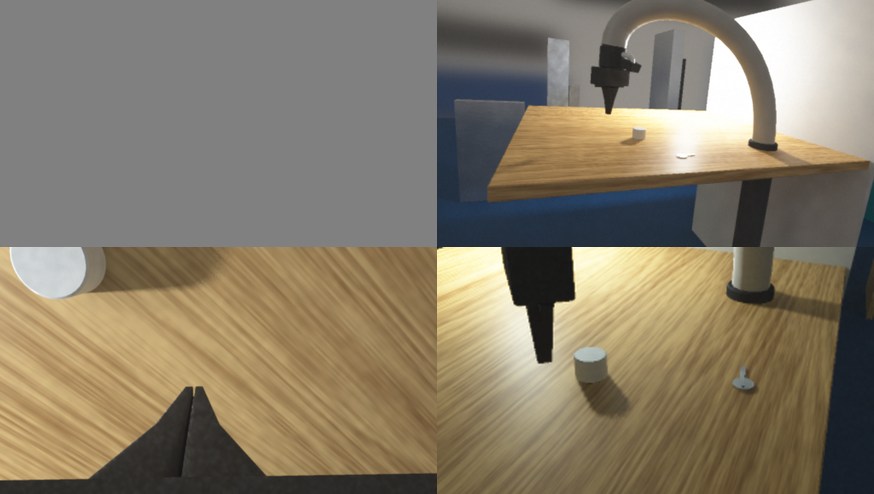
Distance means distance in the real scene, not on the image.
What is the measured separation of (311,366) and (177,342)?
0.10 metres

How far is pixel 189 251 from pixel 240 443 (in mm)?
156

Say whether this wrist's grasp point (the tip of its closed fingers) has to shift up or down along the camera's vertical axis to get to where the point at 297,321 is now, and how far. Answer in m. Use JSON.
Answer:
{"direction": "up", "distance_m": 0.050}

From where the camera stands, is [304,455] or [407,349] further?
[304,455]

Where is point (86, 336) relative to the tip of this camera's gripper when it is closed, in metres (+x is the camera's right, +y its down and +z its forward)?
(-0.083, -0.039, 0.063)

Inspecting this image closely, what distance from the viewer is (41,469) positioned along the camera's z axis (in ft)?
0.82

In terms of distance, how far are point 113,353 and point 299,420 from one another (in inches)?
6.15

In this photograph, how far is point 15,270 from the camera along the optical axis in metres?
0.16

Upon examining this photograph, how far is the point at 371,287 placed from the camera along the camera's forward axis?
0.665 feet

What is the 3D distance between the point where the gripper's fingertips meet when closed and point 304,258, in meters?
0.12

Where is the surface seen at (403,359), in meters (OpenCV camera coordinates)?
(0.143, -0.009, 0.223)

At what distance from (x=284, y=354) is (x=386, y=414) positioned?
105 millimetres

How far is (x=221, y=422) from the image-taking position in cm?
23.8

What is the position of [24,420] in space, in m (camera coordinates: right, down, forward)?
(-0.154, 0.040, 0.231)

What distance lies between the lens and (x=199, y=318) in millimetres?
206

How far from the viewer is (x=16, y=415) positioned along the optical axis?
22.9cm

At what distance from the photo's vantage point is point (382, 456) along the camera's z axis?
10.11 inches

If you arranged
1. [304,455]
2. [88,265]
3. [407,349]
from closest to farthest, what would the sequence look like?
[88,265], [407,349], [304,455]

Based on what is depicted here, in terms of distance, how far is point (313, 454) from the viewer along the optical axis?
253 mm

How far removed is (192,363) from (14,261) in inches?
4.84

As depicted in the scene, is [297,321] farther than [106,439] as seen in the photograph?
No

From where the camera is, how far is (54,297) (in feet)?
0.55

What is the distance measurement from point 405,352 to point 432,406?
59 mm

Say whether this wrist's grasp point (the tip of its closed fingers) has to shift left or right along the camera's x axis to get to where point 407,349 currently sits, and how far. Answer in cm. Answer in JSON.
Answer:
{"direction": "right", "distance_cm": 15.6}

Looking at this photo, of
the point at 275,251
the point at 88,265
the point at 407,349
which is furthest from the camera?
the point at 407,349

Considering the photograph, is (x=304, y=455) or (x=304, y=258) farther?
(x=304, y=455)

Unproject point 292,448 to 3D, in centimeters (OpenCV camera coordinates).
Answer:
(6.4, 6.7, 25.0)
